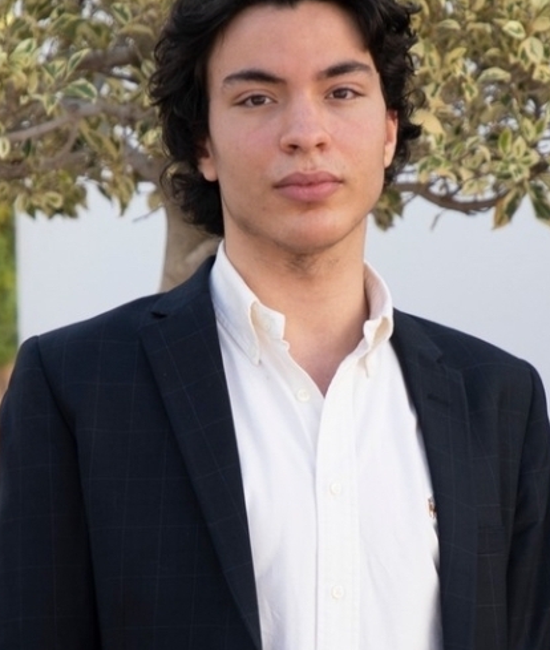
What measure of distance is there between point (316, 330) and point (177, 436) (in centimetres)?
24

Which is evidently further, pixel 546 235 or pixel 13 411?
pixel 546 235

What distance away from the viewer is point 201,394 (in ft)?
7.62

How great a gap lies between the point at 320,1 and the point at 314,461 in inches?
23.1

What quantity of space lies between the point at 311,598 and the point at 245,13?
0.74 meters

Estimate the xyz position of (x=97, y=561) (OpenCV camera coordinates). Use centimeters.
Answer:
(-20, 26, 224)

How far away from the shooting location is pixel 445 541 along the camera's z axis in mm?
2300

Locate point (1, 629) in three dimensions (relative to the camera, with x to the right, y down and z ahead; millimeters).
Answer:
(-304, 339, 2241)

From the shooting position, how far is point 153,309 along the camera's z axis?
2.44 m

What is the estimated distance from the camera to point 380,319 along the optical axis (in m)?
2.43

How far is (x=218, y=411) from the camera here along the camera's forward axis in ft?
7.57

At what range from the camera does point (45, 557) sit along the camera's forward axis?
2.24 m

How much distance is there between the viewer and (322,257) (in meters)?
2.40

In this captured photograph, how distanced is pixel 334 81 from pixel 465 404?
421mm

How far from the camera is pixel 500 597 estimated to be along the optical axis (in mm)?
2367

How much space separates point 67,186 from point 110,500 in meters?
2.09

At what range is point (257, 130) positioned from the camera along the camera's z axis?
2388mm

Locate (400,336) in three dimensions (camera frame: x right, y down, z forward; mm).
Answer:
(154, 15, 2478)

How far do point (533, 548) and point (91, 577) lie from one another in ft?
1.86

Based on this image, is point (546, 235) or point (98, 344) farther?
point (546, 235)

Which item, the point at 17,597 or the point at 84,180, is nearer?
the point at 17,597
